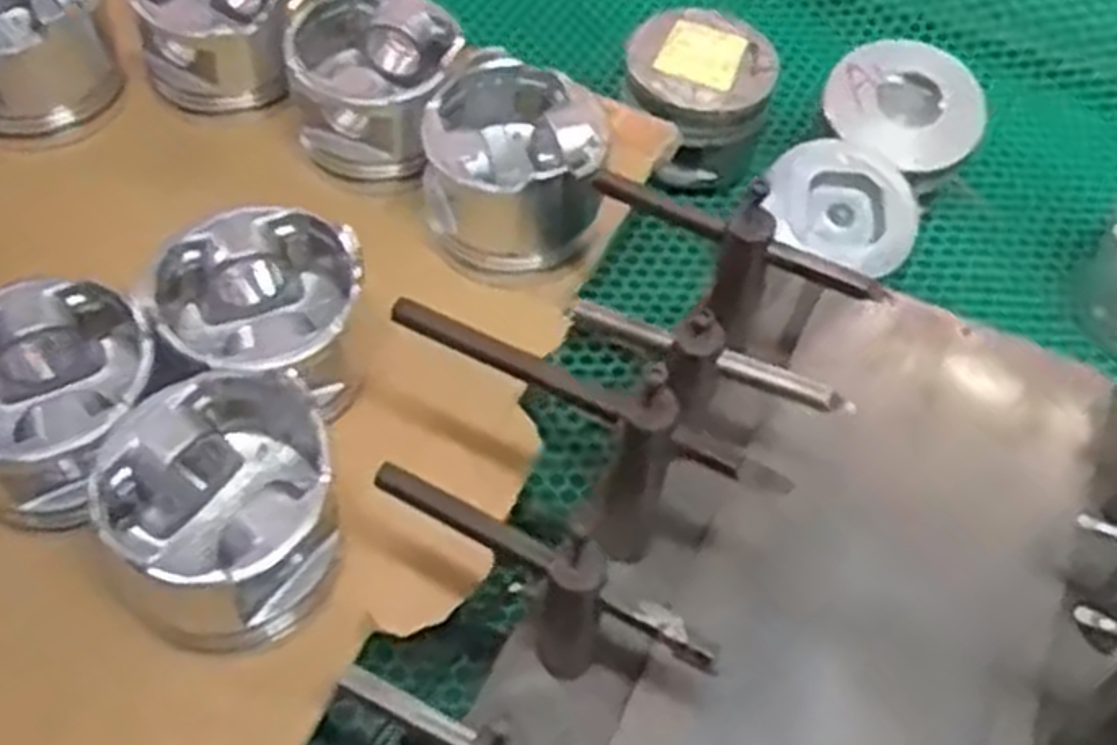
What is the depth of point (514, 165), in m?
0.622
